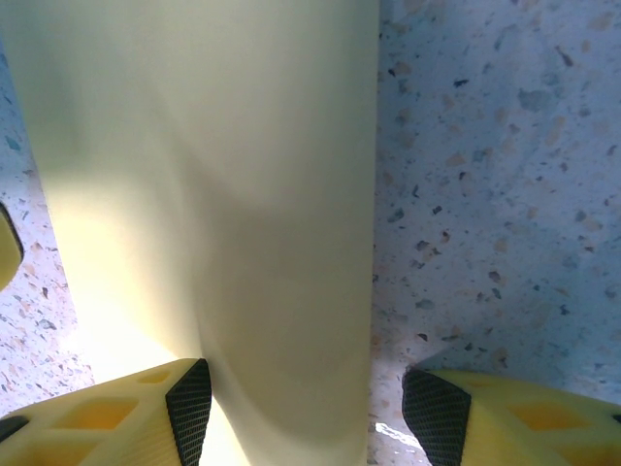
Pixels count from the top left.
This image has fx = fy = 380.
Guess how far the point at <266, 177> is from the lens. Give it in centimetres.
around 7.7 cm
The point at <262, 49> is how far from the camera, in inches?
around 2.7 in
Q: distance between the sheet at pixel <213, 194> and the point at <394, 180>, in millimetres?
around 38 mm
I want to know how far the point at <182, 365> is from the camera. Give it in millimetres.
around 84 mm
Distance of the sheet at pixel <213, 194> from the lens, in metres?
around 0.082 m
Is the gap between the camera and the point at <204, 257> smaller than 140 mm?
yes
